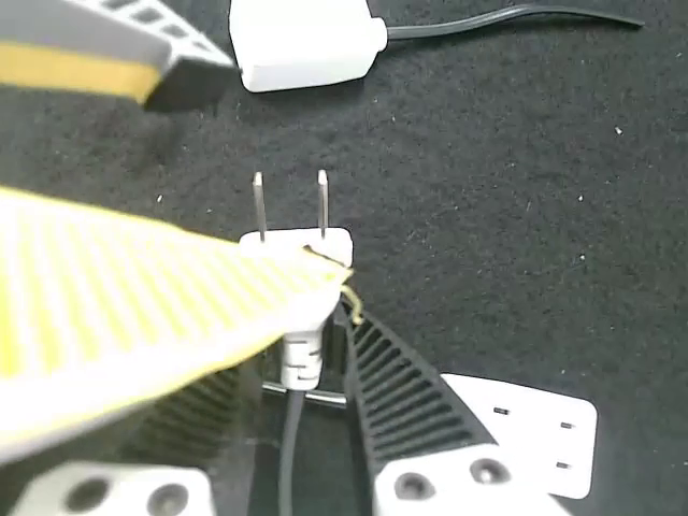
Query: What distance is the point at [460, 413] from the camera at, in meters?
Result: 0.089 meters.
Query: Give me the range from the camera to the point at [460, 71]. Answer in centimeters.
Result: 20.2 centimeters.
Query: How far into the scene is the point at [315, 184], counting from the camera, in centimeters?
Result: 17.8 centimeters.
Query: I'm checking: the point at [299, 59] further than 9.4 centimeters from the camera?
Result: Yep.
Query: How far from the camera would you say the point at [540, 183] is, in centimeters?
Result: 19.8 centimeters.
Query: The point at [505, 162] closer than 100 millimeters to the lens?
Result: Nope.
